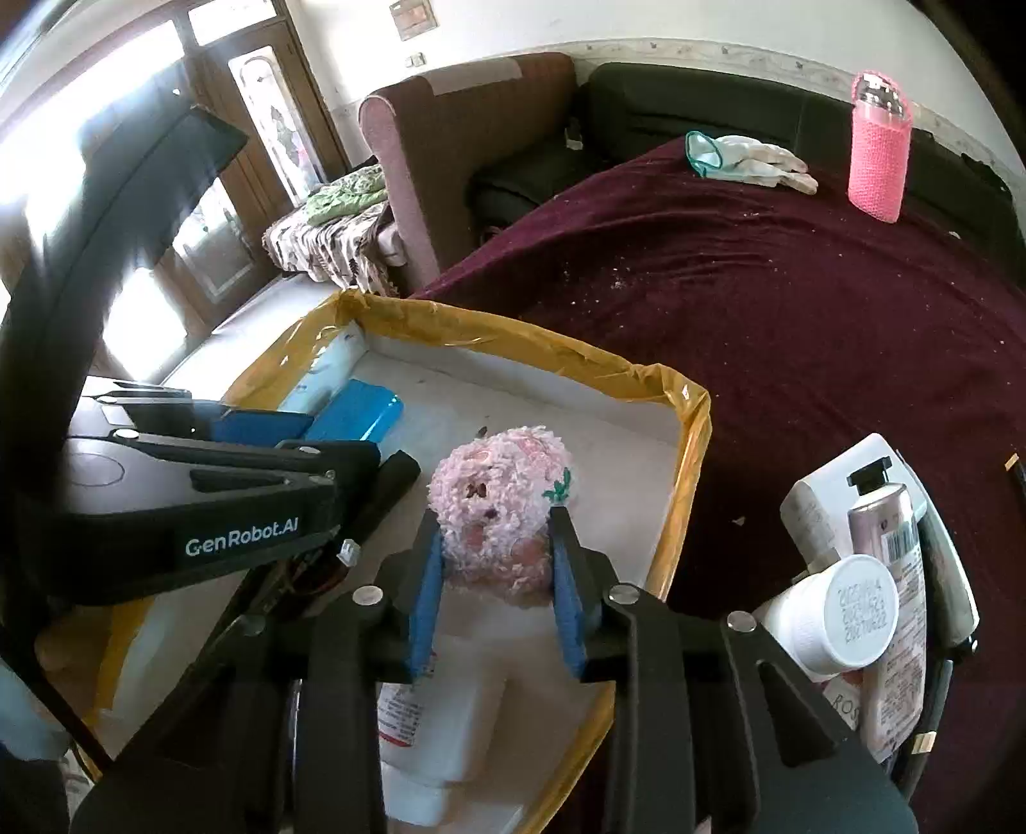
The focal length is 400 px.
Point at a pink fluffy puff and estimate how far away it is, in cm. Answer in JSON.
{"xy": [493, 491], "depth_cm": 10.9}
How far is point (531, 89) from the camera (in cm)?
101.8
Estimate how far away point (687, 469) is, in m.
0.109
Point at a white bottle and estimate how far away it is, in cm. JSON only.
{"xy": [436, 725], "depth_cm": 7.7}
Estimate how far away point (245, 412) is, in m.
0.142
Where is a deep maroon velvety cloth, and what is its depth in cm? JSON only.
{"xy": [824, 325], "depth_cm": 17.1}
